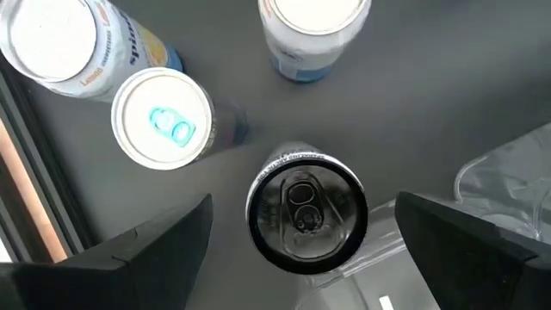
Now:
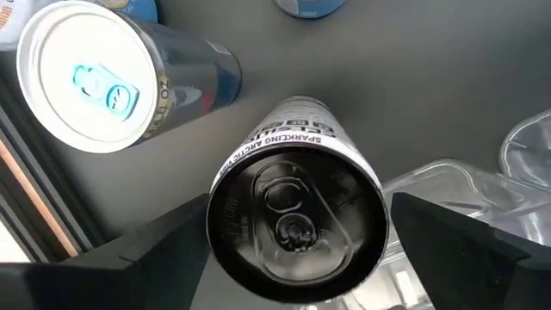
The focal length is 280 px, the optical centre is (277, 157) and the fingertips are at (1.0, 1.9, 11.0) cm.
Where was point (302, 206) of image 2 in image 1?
[313, 199]
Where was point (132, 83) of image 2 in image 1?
[191, 121]
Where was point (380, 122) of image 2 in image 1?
[357, 162]
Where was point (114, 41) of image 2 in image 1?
[184, 94]
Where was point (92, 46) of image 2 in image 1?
[167, 96]
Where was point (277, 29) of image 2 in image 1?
[278, 90]
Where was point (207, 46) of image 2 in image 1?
[228, 101]
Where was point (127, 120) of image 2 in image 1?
[184, 147]
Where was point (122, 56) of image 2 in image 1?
[188, 103]
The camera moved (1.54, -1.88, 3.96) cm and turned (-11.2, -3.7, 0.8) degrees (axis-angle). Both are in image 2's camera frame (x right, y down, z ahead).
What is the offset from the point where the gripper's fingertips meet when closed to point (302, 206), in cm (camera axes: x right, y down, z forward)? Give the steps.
In image 1: (313, 199)
Lens distortion: small
Without the rotation = (313, 199) rotated by (11.2, 3.7, -0.8) degrees = (331, 143)
Parallax in y = 143 - 206 = -63 px
Pixels from centre = 143 - 157 = -14 px
Depth = (focal length * move down - pixels from centre * move ahead) / parallax = (280 * (-1.88) - (-14) * 3.96) / (-63) = (-526.4 - (-55.44)) / (-63) = -470.96 / (-63) = 7.5 cm
Right of the camera = (x - centre x) * depth / focal length = (302 - 277) * 7.5 / 280 = 0.7 cm
Down from the camera = (y - centre y) * depth / focal length = (206 - 157) * 7.5 / 280 = 1.3 cm
Offset = (right, down, depth) - fingertips = (0.7, 1.3, 7.5) - (1.0, 1.9, 11.0) = (-0.3, -0.6, -3.5) cm
Would closing now pinch that exact spot? maybe
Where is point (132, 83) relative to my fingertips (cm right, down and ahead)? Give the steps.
In image 1: (191, 121)
Lens distortion: small
Without the rotation = (191, 121) rotated by (11.2, 3.7, -0.8) degrees = (206, 65)
Parallax in x = 206 - 132 = 74 px
Pixels from centre = 206 - 277 = -71 px
Depth = (focal length * move right - pixels from centre * move ahead) / parallax = (280 * 1.54 - (-71) * 3.96) / 74 = (431.2 - (-281.16)) / 74 = 712.36 / 74 = 9.6 cm
Right of the camera = (x - centre x) * depth / focal length = (132 - 277) * 9.6 / 280 = -5.0 cm
Down from the camera = (y - centre y) * depth / focal length = (83 - 157) * 9.6 / 280 = -2.5 cm
Offset = (right, down, depth) - fingertips = (-5.0, -2.5, 9.6) - (1.0, 1.9, 11.0) = (-6.0, -4.4, -1.4) cm
Would closing now pinch that exact spot? no
